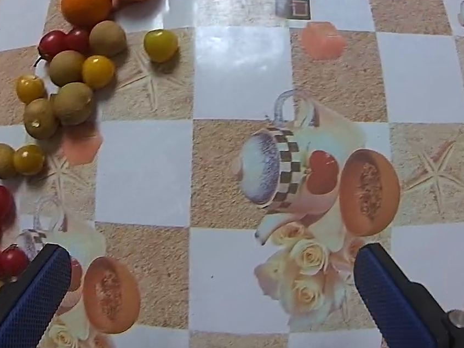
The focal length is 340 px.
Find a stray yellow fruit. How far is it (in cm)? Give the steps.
Pixel: (160, 43)
Opposite edges: (144, 46), (178, 46)
Apparent span = 178 - 144 = 34 px
Physical span ≈ 2.2 cm
Depth = focal length · physical span / apparent span = 340 · 2.2 / 34 = 22.0 cm
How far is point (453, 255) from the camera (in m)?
0.17
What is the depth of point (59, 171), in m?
0.21
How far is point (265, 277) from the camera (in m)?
0.19
